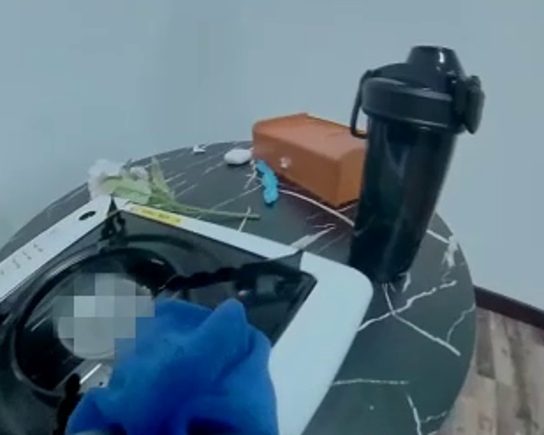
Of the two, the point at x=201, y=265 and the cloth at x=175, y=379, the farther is the point at x=201, y=265.
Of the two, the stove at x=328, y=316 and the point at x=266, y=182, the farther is the point at x=266, y=182.
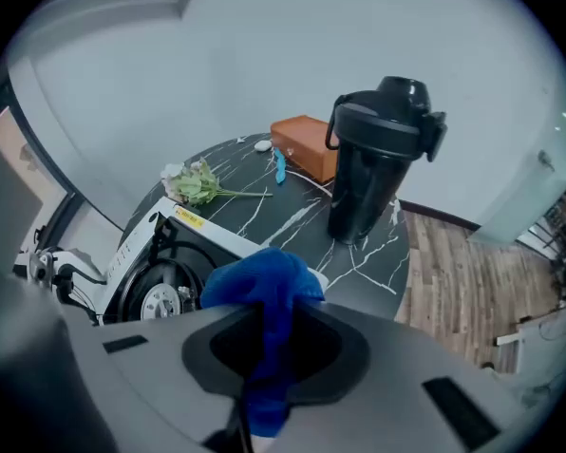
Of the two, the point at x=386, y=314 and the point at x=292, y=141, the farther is the point at x=292, y=141.
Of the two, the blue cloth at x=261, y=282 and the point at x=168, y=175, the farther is the point at x=168, y=175.
